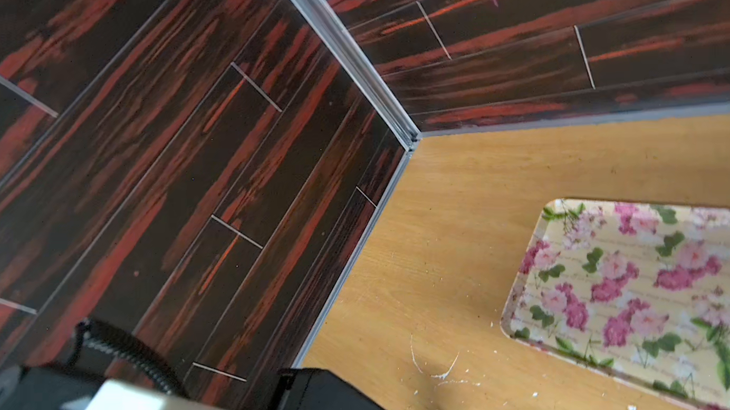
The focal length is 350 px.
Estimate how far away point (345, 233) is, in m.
0.839
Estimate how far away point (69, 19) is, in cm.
47.3
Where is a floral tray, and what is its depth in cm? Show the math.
Position in the image: (681, 299)
Edges: (655, 393), (677, 206)
Apparent size = √((677 − 655)² + (393 − 206)²) = 188 px
True size ≈ 21.2 cm
Distance = focal length × true size ÷ apparent size = 350 × 21.2 ÷ 188 = 39.5 cm
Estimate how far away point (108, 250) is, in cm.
53.8
